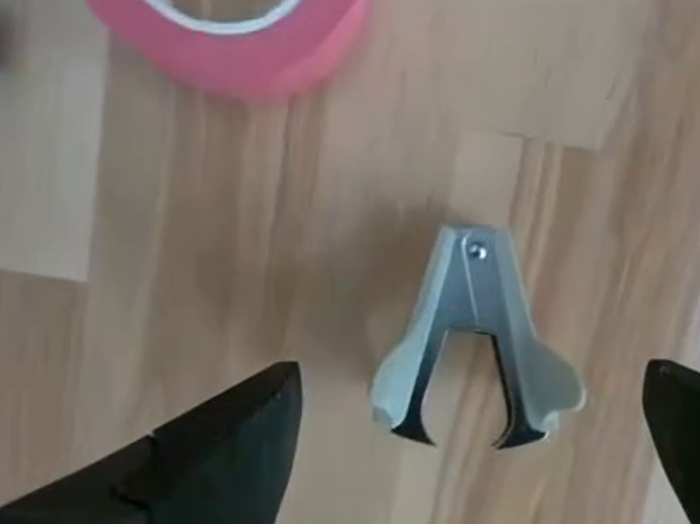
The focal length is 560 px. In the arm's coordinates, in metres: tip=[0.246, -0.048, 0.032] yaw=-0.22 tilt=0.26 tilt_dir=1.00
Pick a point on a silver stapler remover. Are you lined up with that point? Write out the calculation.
Silver stapler remover: at (473, 300)
Spot straight below the gripper: (450, 332)
Gap right in the image ≈ 0.003 m
Gap up in the image ≈ 0.012 m
Image right, in the arm's axes = (cos(yaw), sin(yaw)) = (cos(-0.22), sin(-0.22)) = (0.976, -0.218)
Image up, in the arm's axes = (-sin(yaw), cos(yaw)) = (0.218, 0.976)
Move = gap right × image right + gap up × image up = 0.003 × (0.976, -0.218) + 0.012 × (0.218, 0.976) = (0.006, 0.011) m
Target = tip + move = (0.246, -0.048) + (0.006, 0.011) = (0.252, -0.037) m
Distance to move = √(0.006² + 0.011²) = 0.013 m
Lined up (within 0.02 m)? 0.013 < 0.02, so yes
